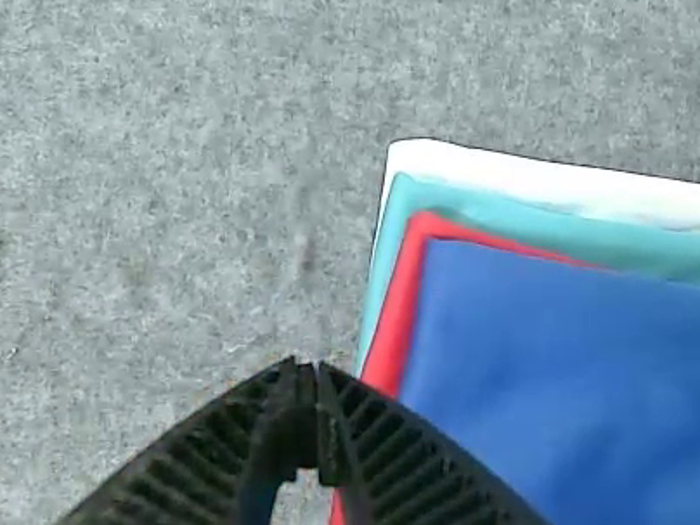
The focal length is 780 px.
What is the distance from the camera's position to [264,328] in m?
0.292

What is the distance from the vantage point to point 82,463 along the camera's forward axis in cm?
29.1

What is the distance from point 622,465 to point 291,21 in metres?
0.195

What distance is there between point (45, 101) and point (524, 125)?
7.00 inches

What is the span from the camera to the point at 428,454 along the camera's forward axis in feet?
0.360

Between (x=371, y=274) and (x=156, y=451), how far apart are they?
0.184 m

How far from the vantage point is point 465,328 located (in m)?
0.254

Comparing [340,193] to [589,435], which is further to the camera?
[340,193]

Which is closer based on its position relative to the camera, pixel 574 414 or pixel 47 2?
pixel 574 414

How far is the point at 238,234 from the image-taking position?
29.3cm

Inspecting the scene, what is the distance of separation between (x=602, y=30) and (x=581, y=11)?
11 millimetres

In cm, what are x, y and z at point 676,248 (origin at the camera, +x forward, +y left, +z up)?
(27.7, -11.6, 0.5)

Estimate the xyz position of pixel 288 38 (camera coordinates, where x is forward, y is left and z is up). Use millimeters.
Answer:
(295, 23, 83)

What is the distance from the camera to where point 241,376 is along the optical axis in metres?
0.292

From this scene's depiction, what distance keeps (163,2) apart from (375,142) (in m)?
0.093

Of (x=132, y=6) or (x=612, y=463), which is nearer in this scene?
(x=612, y=463)

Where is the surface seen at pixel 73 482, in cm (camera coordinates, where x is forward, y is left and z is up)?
(29.1, 10.1, -8.1)

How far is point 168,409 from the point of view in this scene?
292 mm

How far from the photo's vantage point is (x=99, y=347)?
11.48 inches

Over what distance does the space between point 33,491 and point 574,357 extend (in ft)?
0.654

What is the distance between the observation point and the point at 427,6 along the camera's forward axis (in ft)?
0.977
